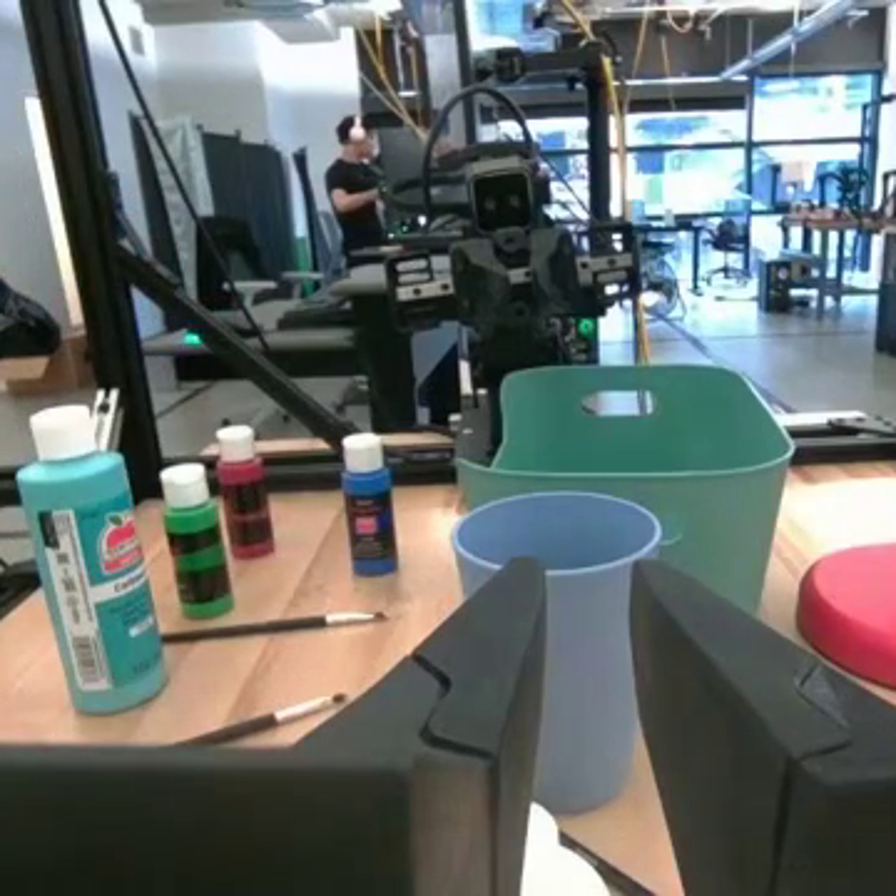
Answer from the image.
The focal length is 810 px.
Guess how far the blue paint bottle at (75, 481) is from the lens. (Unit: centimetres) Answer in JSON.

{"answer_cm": 39.6}

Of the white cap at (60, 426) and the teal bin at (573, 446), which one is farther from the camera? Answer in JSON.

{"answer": "teal bin"}

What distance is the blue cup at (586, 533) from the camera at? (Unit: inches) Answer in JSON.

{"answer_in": 14.5}

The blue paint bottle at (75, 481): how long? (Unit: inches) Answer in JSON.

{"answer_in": 6.4}

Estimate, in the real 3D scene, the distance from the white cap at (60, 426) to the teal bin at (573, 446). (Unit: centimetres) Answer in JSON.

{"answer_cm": 38.0}

